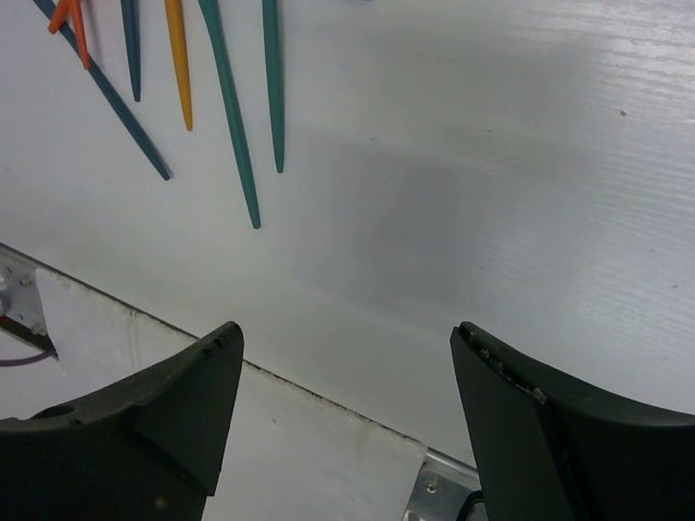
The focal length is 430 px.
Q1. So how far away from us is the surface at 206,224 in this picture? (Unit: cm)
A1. 30.6 cm.

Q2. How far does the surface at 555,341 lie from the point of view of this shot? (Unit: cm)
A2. 23.2 cm.

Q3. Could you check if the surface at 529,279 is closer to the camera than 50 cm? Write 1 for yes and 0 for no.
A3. 1

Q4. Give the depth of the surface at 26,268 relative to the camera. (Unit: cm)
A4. 42.2 cm.

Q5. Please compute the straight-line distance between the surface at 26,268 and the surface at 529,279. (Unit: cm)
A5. 46.3 cm.

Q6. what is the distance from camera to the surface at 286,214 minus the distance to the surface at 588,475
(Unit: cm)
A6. 20.9 cm.

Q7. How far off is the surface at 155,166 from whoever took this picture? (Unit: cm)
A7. 29.8 cm.

